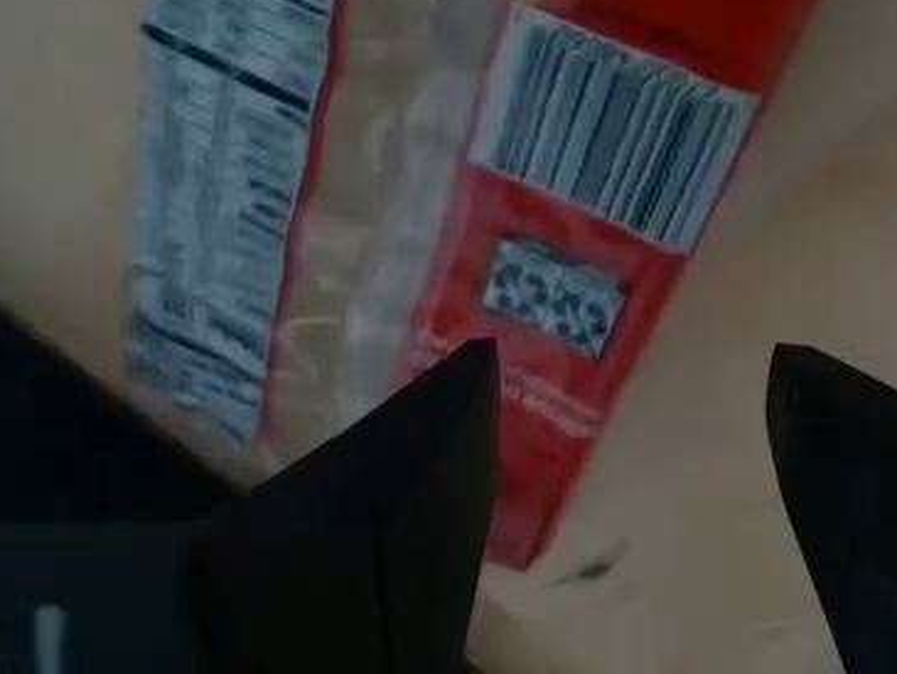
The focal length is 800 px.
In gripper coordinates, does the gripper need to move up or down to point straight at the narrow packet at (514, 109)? Go up.
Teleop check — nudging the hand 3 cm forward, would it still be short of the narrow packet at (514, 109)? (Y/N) N
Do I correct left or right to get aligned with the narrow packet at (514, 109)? Left, judging by the image.
